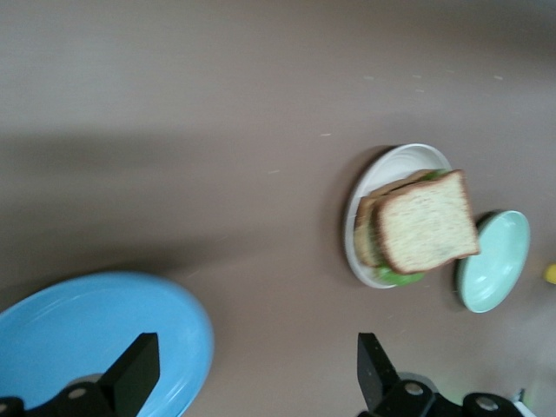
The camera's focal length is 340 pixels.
How do I get my jaws over to the sandwich at (426,221)? Need all three directions. (Unit: inches) Digits only. Use signs: + is right and down and forward. 8, -1, 10
